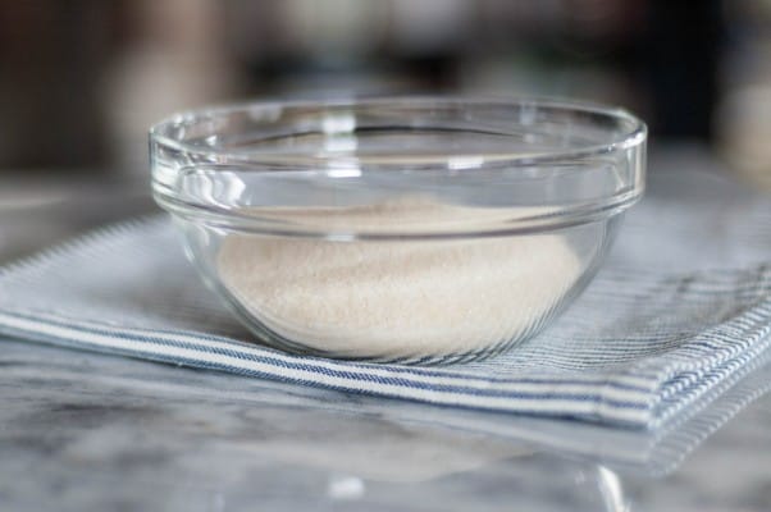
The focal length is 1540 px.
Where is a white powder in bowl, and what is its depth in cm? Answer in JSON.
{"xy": [397, 282], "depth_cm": 36.0}
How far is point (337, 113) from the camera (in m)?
0.483
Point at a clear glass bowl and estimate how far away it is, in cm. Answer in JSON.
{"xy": [400, 216], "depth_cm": 35.8}
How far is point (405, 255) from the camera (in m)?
0.360
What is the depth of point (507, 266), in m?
0.362
